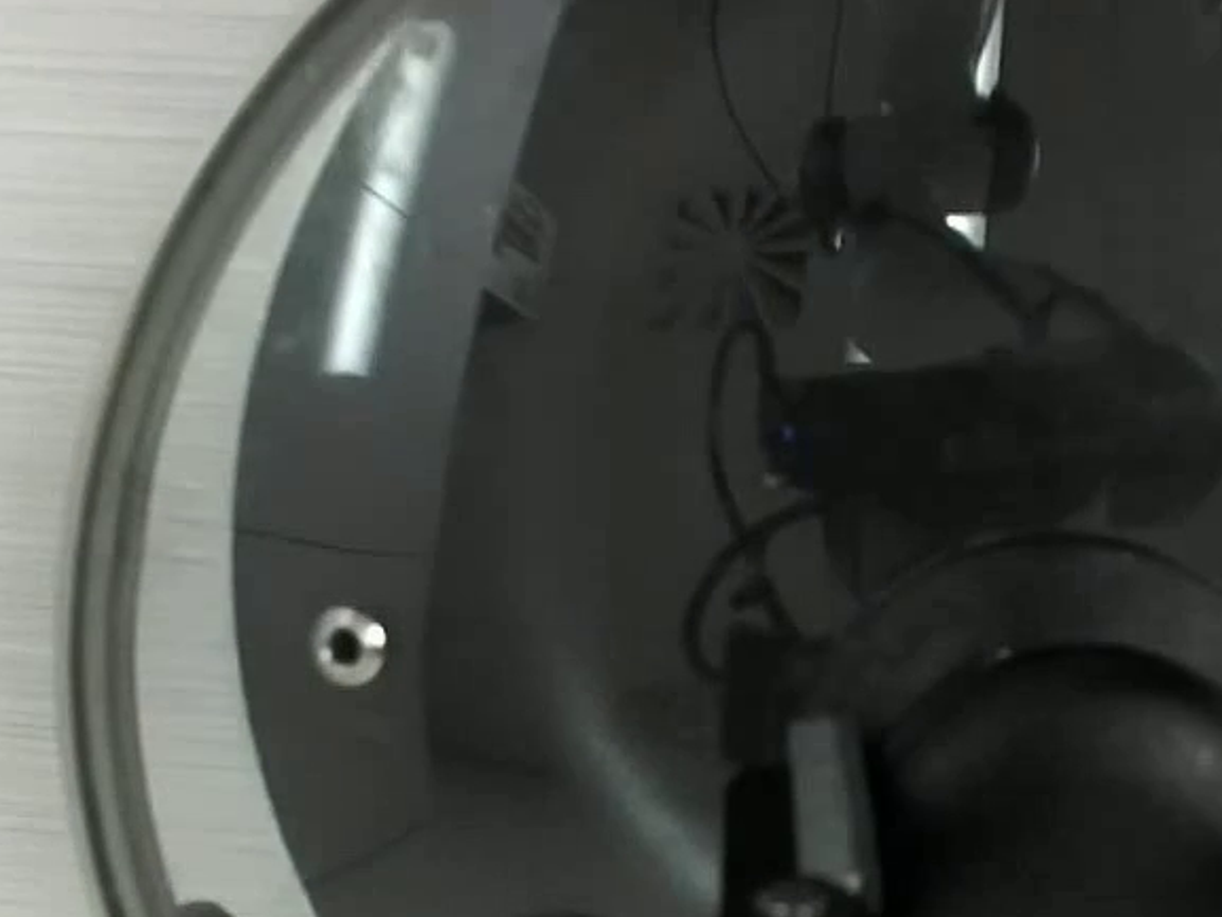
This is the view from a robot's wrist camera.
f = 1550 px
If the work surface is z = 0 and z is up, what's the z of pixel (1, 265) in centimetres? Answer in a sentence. Measured up from the work surface, pixel (1, 265) is at 0.0 centimeters.
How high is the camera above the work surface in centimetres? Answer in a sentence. The camera is 30.2 centimeters above the work surface.
